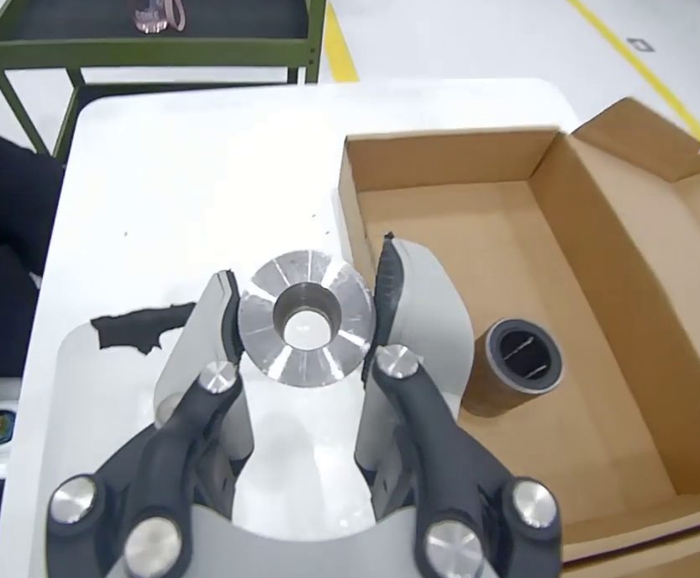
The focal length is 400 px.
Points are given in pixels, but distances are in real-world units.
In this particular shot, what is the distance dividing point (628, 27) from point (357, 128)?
2.213m

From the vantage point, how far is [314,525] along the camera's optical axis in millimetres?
263

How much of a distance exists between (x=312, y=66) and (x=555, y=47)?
1.404 metres

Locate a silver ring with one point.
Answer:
[268,342]

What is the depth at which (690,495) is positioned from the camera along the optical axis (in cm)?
28.1

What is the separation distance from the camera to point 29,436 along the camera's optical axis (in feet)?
0.869

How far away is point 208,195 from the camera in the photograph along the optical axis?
1.251 feet

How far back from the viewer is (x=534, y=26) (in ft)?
5.749

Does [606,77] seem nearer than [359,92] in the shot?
No

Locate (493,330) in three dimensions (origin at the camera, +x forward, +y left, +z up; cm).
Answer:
(26.2, -9.0, -2.6)

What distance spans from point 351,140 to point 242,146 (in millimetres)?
142

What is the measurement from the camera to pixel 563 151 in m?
0.376

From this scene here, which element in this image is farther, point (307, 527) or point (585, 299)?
point (585, 299)

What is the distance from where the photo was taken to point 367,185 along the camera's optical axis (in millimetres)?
391

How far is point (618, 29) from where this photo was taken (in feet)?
6.032

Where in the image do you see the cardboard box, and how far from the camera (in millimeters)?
(470, 233), 384 millimeters

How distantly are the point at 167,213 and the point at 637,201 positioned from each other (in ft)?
1.428

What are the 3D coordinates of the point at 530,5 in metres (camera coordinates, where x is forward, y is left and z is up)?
(1.851, -0.862, 1.354)

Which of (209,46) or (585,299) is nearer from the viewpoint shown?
(585,299)
